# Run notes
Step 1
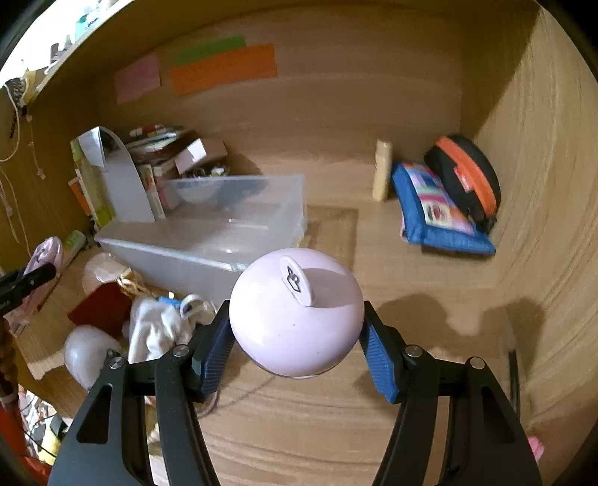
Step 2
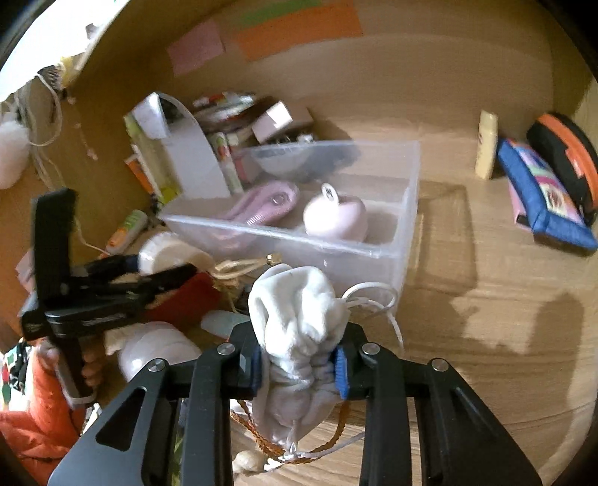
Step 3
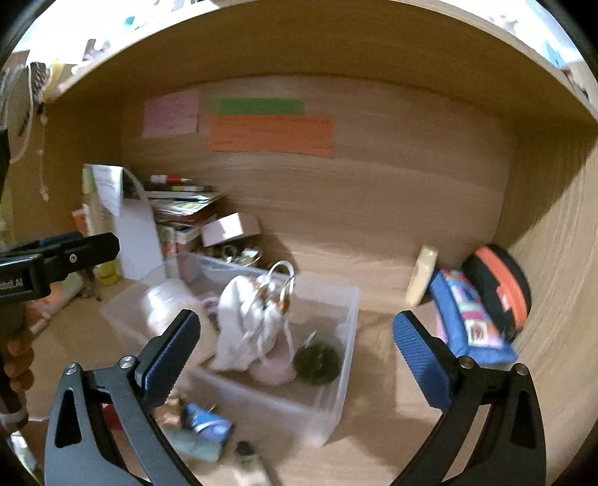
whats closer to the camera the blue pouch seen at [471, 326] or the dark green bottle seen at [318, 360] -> The dark green bottle
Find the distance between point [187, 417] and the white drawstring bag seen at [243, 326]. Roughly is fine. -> Around 117 mm
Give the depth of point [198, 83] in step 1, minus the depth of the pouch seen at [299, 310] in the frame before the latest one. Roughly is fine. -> 227 mm
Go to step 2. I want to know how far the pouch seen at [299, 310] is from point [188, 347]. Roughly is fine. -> Around 80 mm
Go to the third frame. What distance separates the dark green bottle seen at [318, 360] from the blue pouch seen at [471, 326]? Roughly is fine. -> Around 202 mm
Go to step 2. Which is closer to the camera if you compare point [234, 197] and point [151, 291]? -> Point [151, 291]
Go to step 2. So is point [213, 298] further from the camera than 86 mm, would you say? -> Yep
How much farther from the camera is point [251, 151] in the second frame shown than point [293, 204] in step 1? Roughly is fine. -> 60 mm
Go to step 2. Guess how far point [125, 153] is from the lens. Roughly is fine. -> Around 363 mm
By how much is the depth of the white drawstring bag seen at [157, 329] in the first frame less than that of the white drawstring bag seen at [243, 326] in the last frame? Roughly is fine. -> 41 mm
